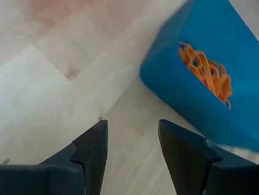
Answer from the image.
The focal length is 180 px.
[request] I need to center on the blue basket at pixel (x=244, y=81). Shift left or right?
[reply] right
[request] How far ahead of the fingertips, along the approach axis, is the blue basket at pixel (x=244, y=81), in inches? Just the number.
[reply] 6.7
